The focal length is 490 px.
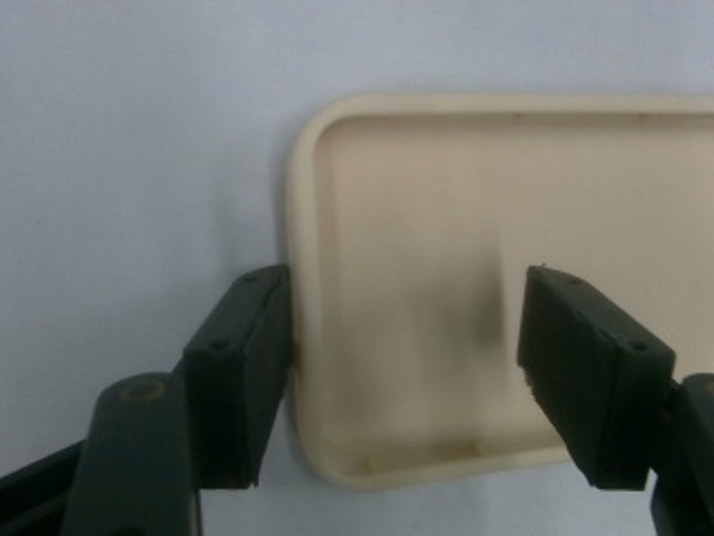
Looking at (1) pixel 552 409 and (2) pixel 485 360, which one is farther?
(2) pixel 485 360

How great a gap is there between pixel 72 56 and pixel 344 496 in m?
0.110

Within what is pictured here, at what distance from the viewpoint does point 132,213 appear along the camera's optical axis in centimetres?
9.9

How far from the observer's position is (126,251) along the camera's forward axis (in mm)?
100

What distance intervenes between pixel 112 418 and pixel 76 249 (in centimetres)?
5.6

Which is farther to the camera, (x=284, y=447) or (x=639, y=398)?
(x=284, y=447)

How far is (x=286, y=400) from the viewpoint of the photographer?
4.28 inches

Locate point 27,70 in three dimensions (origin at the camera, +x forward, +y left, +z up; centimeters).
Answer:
(9.0, 6.1, 3.7)

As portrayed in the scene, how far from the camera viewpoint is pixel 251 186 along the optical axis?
0.336ft

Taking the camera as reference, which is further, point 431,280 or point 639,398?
point 431,280

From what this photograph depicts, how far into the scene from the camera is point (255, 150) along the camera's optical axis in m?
0.101

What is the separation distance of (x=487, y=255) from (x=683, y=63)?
69 millimetres

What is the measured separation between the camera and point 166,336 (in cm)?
10.4

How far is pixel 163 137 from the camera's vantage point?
0.097 meters

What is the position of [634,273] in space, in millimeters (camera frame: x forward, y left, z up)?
(125, -72, -1)

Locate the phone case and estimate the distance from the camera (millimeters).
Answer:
(516, 249), 117 millimeters

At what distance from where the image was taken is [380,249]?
10.9 centimetres

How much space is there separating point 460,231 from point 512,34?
0.150ft
